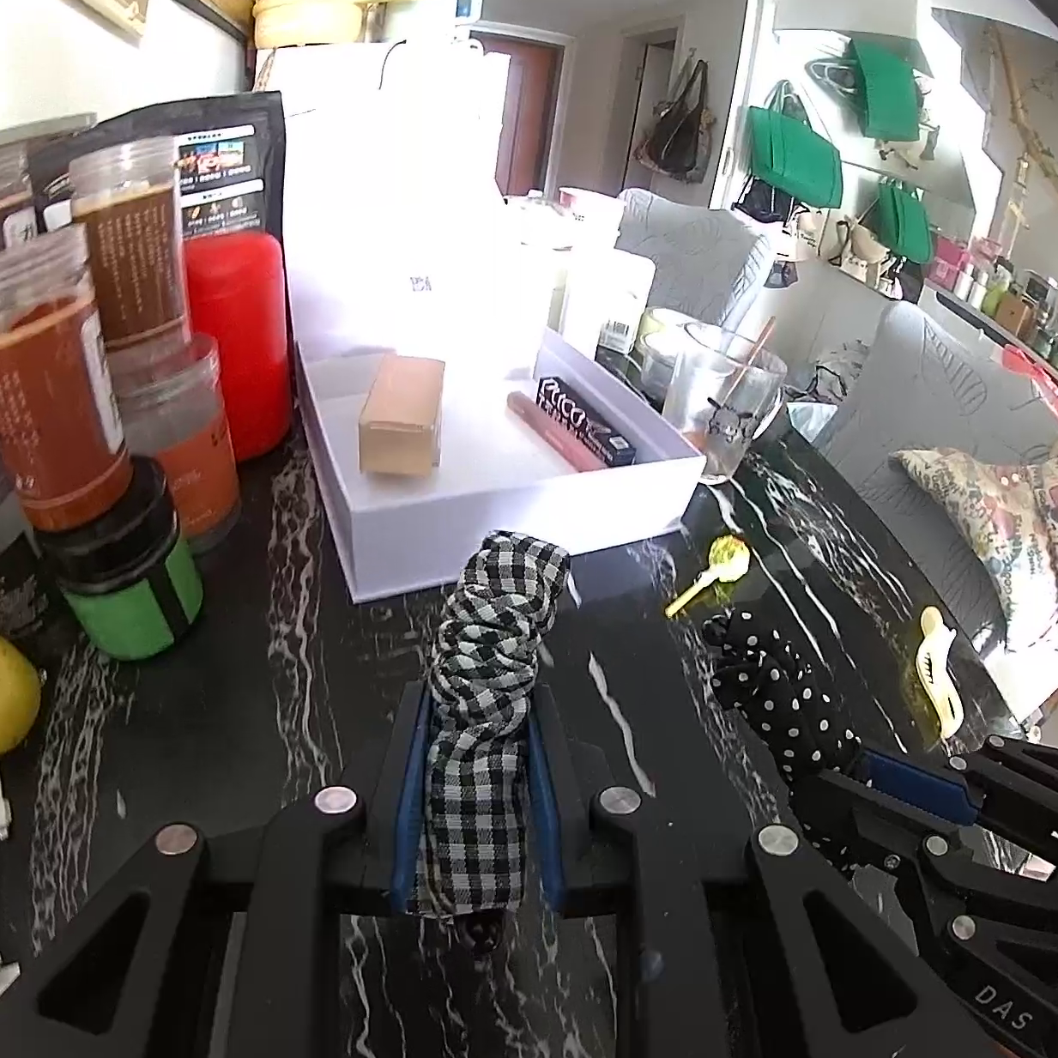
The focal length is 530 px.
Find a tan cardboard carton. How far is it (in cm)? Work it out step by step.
Position in the image: (400, 420)
Edges: (360, 414), (440, 418)
Span in pixels = sqrt((440 - 360)**2 + (418 - 414)**2) = 80 px
Physical span ~ 4.8 cm
Depth = focal length * physical span / span in pixels = 530 * 4.8 / 80 = 31.8 cm
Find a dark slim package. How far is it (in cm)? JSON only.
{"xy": [585, 415], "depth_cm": 38.1}
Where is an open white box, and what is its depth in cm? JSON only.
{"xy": [516, 505], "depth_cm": 26.9}
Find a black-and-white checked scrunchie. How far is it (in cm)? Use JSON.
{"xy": [491, 669], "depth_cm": 10.8}
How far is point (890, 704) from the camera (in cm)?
24.9
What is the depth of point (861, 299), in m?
1.584
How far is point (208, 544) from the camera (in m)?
0.282
